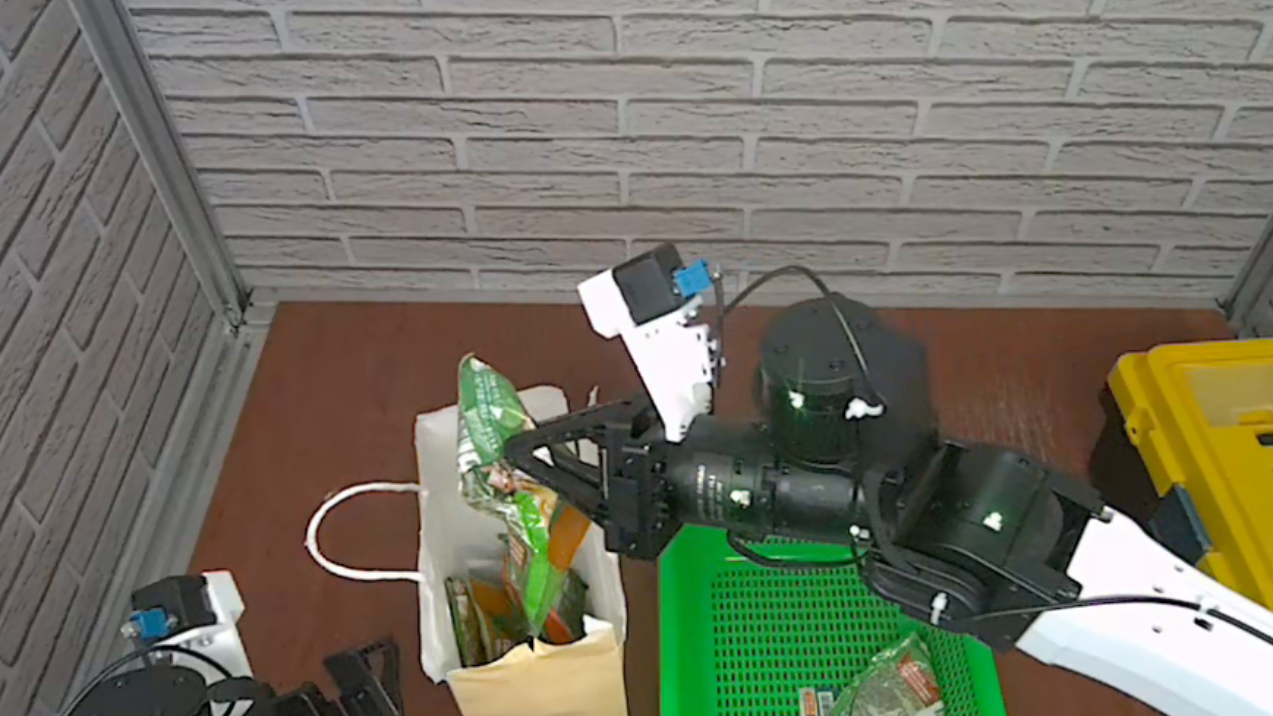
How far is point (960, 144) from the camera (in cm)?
110.7
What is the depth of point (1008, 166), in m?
1.127
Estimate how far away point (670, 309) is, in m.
0.509
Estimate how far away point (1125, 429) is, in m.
0.949
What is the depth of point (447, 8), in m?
0.988
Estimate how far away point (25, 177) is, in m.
0.882
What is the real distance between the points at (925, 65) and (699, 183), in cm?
26.1
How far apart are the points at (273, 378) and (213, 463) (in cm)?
11.3
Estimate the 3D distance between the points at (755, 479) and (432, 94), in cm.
69.8
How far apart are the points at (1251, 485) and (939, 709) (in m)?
0.313
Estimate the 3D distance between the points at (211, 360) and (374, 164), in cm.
31.3
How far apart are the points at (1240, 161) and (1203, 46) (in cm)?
15.9
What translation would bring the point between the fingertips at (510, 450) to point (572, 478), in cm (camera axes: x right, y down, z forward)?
3.4, 1.5, -0.4
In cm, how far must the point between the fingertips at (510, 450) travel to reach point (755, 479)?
14.4
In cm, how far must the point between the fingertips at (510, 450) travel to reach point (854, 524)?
19.7
